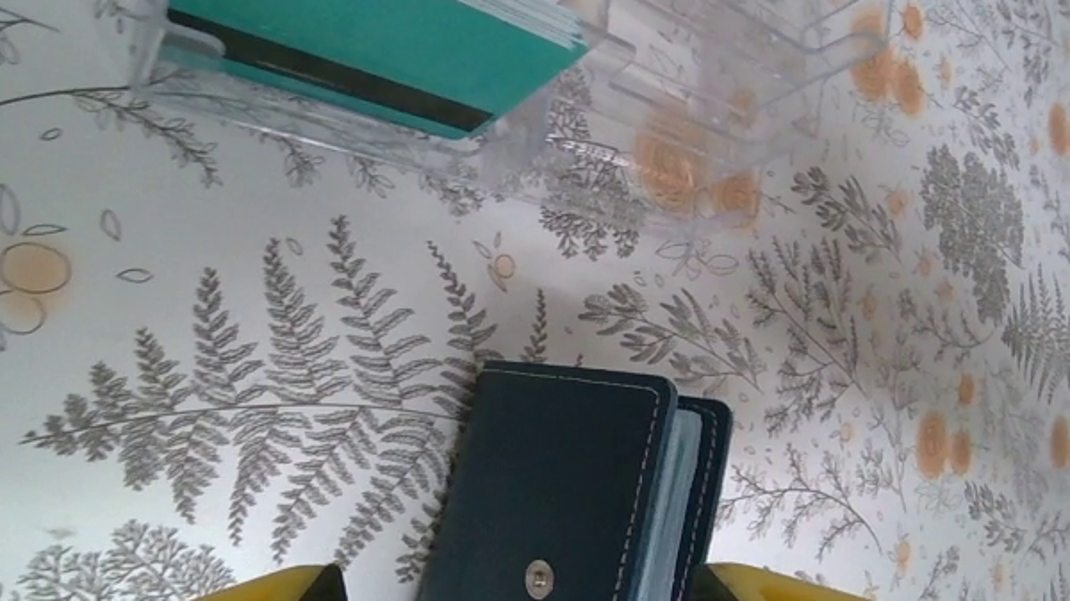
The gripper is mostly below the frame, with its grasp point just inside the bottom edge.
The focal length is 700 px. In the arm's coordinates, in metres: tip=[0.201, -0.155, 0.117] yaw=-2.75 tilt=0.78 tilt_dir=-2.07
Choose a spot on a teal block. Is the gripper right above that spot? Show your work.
Teal block: at (359, 20)
Going straight down, the gripper lands at: (264, 481)
Error right in the picture ≈ 0.009 m
Error up in the picture ≈ 0.106 m
Picture right, in the arm's axes = (cos(yaw), sin(yaw)) = (cos(-2.75), sin(-2.75)) = (-0.924, -0.382)
Picture up, in the arm's axes = (-sin(yaw), cos(yaw)) = (0.382, -0.924)
Move = error right · picture right + error up · picture up = 0.009 · (-0.924, -0.382) + 0.106 · (0.382, -0.924) = (0.032, -0.101) m
Goal = tip + move = (0.201, -0.155) + (0.032, -0.101) = (0.233, -0.256) m
Length of the move = √(0.032² + (-0.101)²) = 0.106 m
Lined up (within 0.02 m)? 0.106 ≥ 0.02, so no
